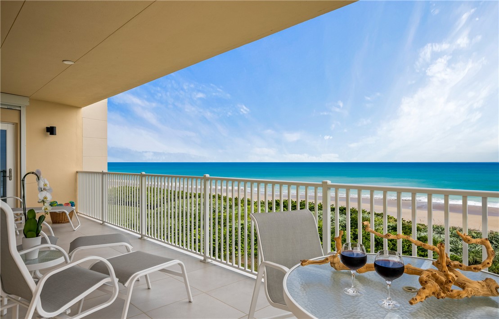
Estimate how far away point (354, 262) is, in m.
1.186
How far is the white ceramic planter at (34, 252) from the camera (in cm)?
207.0
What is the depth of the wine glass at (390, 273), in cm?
106.1
